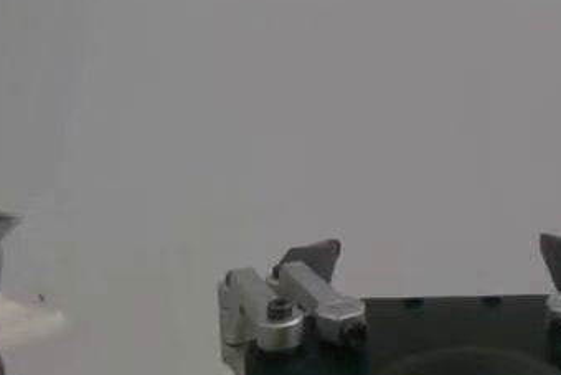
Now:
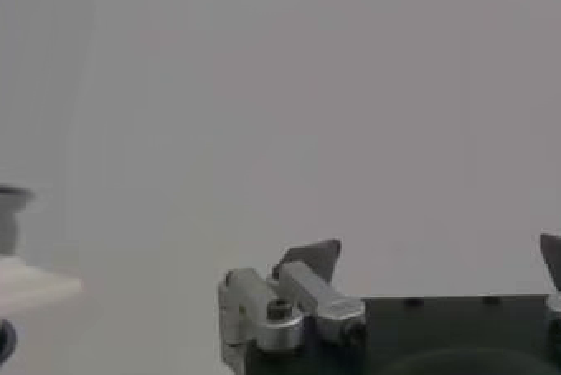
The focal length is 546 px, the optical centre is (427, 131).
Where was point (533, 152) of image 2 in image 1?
[542, 152]
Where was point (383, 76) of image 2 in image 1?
[385, 80]
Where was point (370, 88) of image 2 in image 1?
[372, 92]
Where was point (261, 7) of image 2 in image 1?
[257, 14]
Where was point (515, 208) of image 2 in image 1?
[525, 210]
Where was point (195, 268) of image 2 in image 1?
[200, 283]
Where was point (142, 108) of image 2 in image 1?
[141, 122]
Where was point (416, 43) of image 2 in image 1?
[417, 44]
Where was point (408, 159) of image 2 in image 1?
[413, 163]
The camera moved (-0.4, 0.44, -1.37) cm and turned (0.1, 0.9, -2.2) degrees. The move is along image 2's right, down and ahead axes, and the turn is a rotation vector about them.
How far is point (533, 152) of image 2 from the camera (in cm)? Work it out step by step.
Match in image 1: (542, 152)
Lens distortion: small
With the camera's turn undone = (542, 152) rotated by (-0.1, -0.9, 2.2) degrees = (532, 157)
Shift in y = 157 − 152 = 5 px, too small to triangulate
Depth ≈ 55.8 cm
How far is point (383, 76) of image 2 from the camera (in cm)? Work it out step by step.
Match in image 1: (385, 80)
Lens distortion: small
With the camera's turn undone = (385, 80) rotated by (-0.1, -0.9, 2.2) degrees = (378, 79)
Shift in x = 378 − 383 = -5 px, too small to triangulate
Depth ≈ 54.8 cm
